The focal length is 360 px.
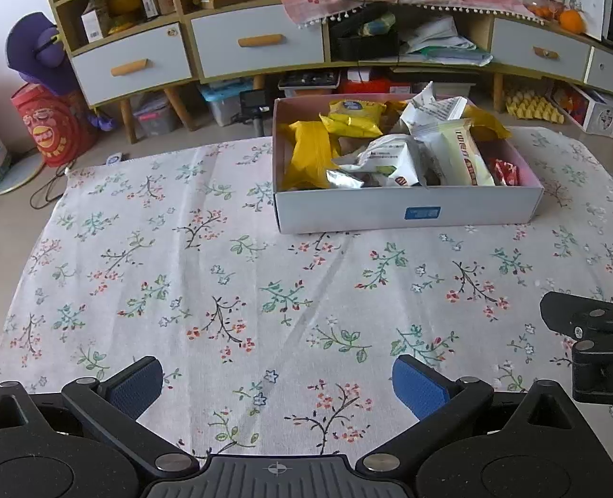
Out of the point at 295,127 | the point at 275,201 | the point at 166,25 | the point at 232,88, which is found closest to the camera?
the point at 275,201

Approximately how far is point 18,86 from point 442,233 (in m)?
1.603

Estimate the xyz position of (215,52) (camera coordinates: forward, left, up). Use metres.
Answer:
(0.898, 0.252, 0.581)

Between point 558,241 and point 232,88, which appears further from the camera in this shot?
point 232,88

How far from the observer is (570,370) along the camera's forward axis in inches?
8.06

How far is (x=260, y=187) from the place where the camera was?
0.368m

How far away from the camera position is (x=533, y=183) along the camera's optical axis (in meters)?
0.291

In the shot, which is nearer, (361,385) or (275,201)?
(361,385)

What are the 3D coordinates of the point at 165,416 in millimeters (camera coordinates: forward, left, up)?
(211, 97, -115)

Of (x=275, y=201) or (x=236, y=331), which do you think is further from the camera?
(x=275, y=201)

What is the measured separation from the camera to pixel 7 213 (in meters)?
0.979

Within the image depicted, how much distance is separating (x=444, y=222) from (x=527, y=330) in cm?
12.1

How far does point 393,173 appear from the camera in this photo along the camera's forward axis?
285 millimetres

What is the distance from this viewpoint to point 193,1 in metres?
0.832

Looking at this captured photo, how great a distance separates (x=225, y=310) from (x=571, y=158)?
19.68 inches

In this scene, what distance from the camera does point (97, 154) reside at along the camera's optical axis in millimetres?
1099

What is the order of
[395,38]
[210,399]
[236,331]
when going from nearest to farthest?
[210,399]
[236,331]
[395,38]

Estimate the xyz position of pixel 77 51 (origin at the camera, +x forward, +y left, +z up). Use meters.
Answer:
(0.794, 0.677, 0.625)

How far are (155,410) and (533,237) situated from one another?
0.363 meters

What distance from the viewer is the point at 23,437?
0.049 meters

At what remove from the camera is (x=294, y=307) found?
10.53 inches

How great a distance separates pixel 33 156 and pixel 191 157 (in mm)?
1358

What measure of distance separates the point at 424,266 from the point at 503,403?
0.671 feet
